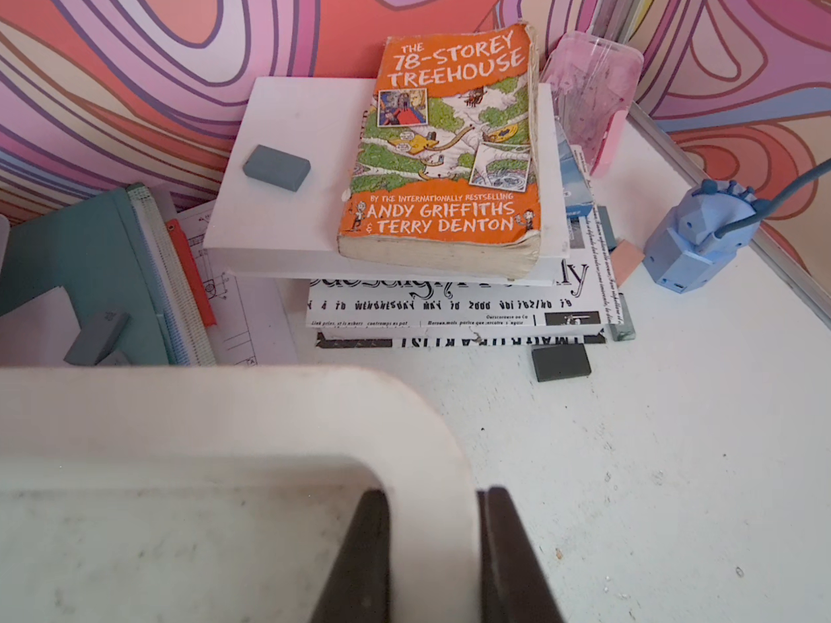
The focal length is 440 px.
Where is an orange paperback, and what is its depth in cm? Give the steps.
Location: (446, 166)
Edge pixels: (360, 142), (530, 133)
Size in pixels = sqrt((530 - 360)**2 + (142 - 133)**2) = 170 px
Real size ~ 12.2 cm
Depth = focal length * real size / size in pixels = 440 * 12.2 / 170 = 31.6 cm
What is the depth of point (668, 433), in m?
0.354
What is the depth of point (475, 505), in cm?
8.1
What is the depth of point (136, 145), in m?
0.392
